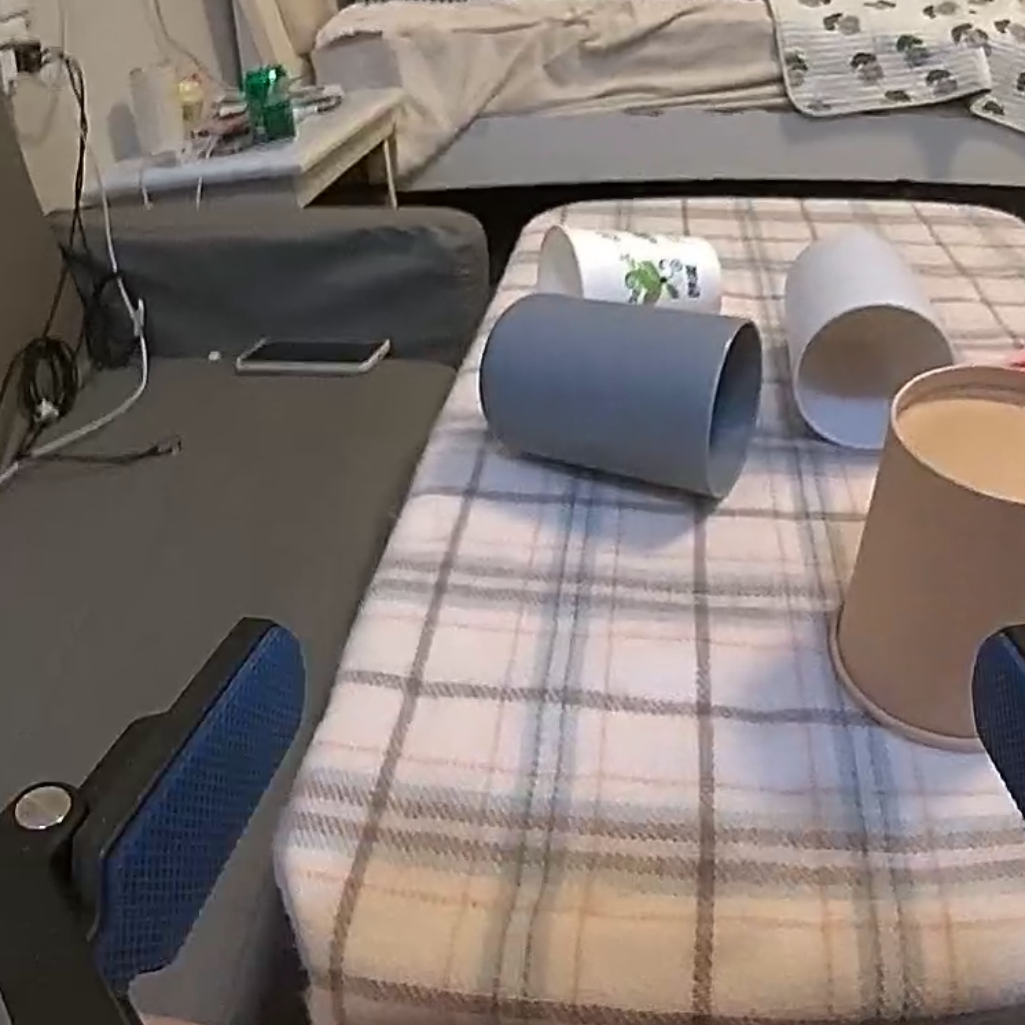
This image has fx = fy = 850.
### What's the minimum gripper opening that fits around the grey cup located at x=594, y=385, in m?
0.065

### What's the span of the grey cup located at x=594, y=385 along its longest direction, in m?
0.119

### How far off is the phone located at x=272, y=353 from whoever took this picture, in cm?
87.5

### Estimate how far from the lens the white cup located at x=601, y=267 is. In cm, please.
40.1

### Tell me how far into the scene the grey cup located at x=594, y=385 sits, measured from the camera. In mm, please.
319

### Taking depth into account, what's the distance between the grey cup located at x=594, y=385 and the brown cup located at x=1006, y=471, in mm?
160

